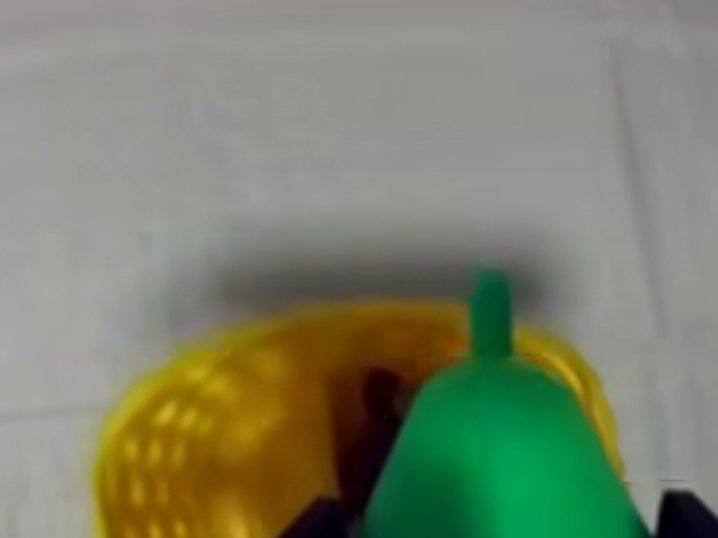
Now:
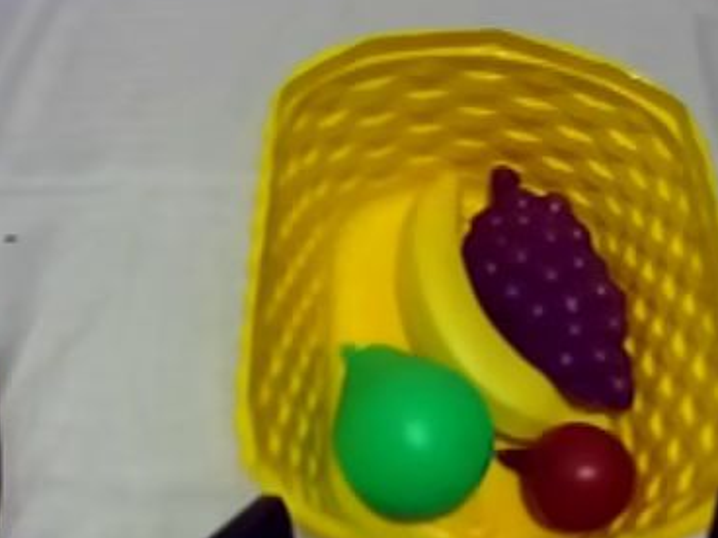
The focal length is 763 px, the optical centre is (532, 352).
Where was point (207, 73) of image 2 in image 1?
[27, 245]
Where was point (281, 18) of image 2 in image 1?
[97, 144]
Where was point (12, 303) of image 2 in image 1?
out of view
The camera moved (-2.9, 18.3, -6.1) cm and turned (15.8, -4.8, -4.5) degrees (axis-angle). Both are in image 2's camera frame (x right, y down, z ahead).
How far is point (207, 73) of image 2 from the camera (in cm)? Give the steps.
Match in image 1: (27, 245)
Lens distortion: too large to triangulate
Depth by eye ≈ 39.5 cm
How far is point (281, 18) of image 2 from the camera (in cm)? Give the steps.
Match in image 1: (97, 144)
Lens distortion: too large to triangulate
Depth by eye ≈ 42.1 cm
